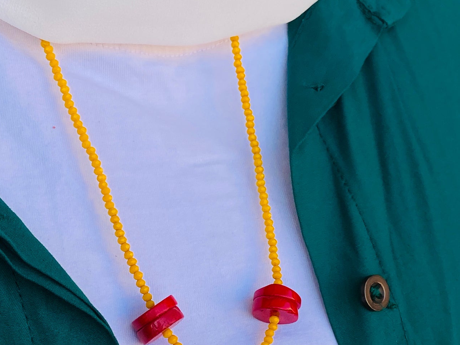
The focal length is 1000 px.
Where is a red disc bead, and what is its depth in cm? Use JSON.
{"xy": [157, 319], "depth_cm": 33.3}
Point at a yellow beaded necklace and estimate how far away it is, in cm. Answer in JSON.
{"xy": [168, 314], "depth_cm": 33.6}
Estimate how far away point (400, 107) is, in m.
0.396
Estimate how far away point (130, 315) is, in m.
0.347
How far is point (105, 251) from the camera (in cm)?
35.4
